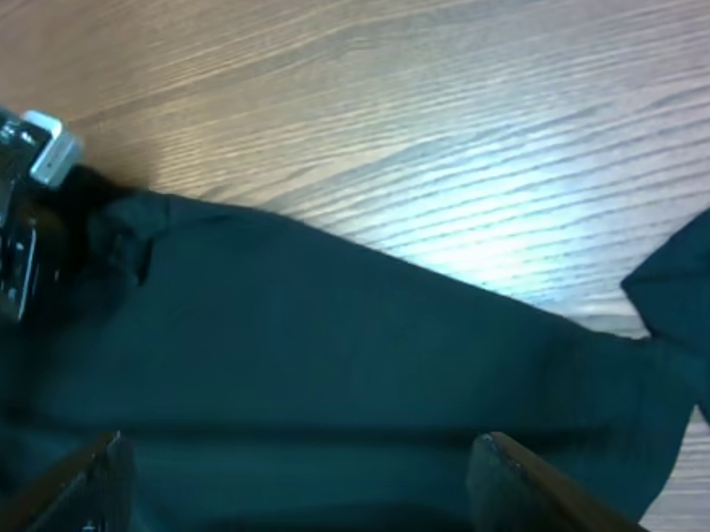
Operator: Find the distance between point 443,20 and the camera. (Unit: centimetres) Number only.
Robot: 38
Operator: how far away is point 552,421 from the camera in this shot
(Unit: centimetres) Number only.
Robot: 33
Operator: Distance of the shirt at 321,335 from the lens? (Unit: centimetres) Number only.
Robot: 38
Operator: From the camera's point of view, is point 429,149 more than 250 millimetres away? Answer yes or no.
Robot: yes
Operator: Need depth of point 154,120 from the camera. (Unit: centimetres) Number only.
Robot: 43
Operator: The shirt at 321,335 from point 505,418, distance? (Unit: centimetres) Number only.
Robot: 13
